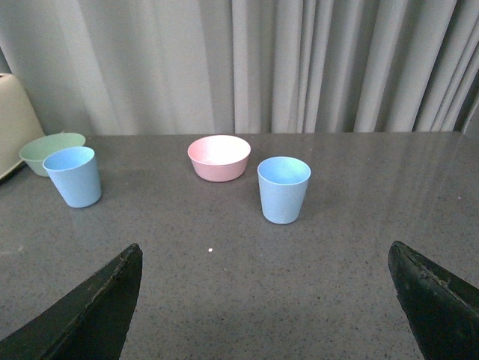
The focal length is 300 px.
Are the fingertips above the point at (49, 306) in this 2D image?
Yes

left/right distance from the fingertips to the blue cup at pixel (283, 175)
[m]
0.060 metres to the right

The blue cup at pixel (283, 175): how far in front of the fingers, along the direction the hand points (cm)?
Approximately 34.1 centimetres

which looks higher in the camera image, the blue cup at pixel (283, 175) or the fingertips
The blue cup at pixel (283, 175)

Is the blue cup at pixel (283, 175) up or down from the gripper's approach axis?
Down

